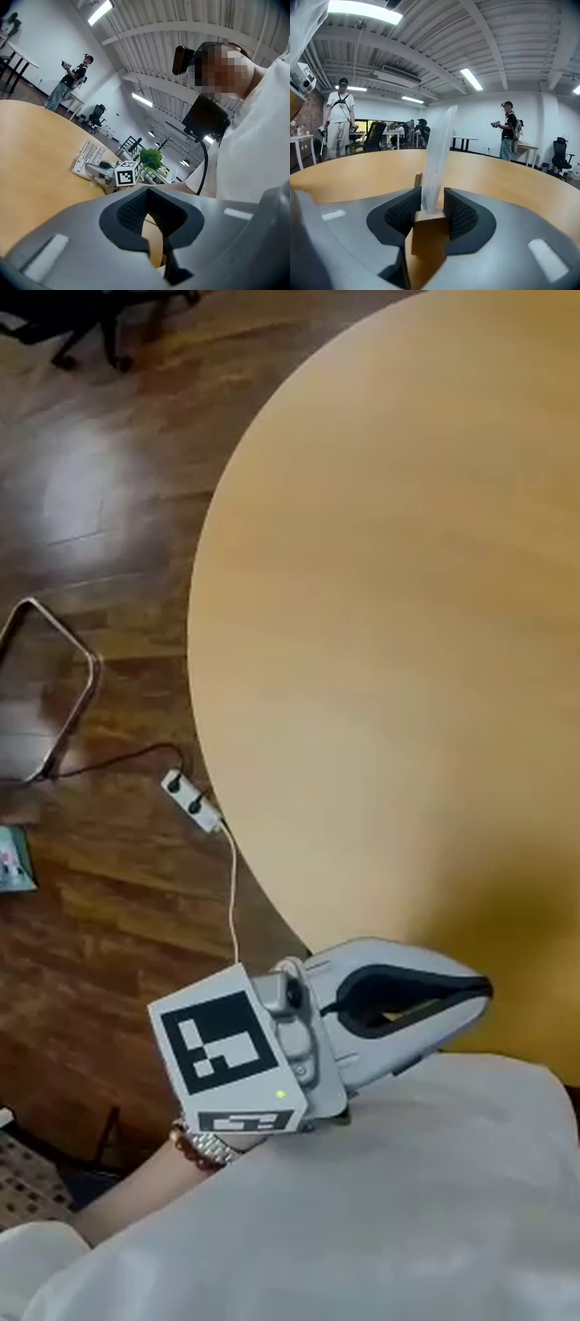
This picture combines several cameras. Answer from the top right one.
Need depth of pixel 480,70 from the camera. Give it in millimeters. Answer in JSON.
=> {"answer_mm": 2215}
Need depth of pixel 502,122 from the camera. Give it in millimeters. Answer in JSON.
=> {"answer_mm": 2827}
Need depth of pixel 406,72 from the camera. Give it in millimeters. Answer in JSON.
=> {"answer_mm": 2424}
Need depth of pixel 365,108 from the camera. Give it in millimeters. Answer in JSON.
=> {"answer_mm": 3749}
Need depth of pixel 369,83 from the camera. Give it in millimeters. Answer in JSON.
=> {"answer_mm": 3077}
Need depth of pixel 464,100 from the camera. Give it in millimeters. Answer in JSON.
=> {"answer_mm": 3843}
